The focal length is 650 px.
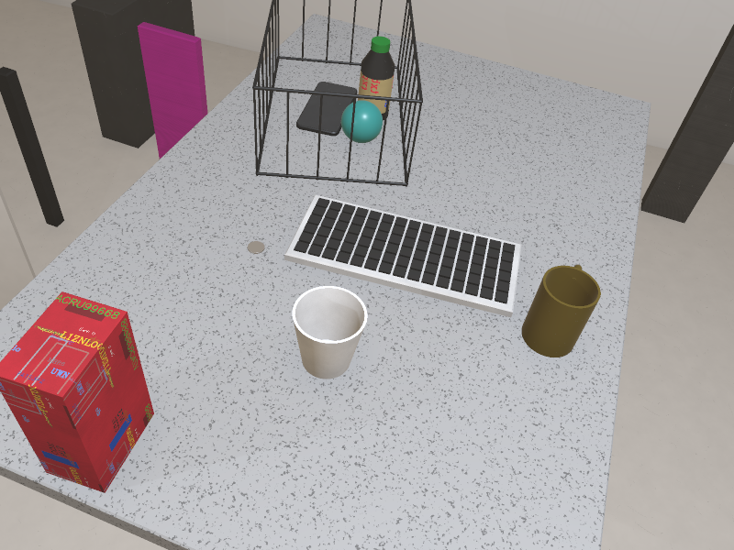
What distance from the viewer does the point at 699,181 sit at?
2.345m

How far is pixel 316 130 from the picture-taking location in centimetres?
105.1

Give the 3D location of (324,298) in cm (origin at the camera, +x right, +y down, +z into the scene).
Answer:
(-4.8, 2.6, 72.1)

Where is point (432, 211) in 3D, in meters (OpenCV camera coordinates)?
(0.096, -0.094, 0.947)

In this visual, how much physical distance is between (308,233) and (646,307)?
1.641 meters

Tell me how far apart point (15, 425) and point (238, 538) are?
0.851ft

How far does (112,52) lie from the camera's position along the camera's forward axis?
219.9 centimetres

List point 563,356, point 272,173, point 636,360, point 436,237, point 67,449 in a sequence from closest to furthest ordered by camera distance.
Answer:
1. point 67,449
2. point 563,356
3. point 436,237
4. point 272,173
5. point 636,360

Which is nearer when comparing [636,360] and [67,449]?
[67,449]

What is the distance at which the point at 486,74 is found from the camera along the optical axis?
4.083 feet

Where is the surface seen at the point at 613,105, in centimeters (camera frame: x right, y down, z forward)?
(46.1, -31.7, 120.9)

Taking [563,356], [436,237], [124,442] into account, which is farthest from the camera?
[436,237]

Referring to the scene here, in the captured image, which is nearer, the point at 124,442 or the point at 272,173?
the point at 124,442

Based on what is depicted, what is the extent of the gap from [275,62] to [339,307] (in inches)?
24.20

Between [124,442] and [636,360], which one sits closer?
[124,442]

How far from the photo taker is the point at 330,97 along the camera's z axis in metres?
1.119

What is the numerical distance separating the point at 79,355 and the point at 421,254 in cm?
46.3

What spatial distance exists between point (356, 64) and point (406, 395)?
0.728 m

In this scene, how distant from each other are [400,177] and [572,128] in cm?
35.9

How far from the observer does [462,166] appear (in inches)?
40.61

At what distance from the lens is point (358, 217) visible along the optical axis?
0.896 m

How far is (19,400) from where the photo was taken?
20.51 inches

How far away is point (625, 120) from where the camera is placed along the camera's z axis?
1.177 metres
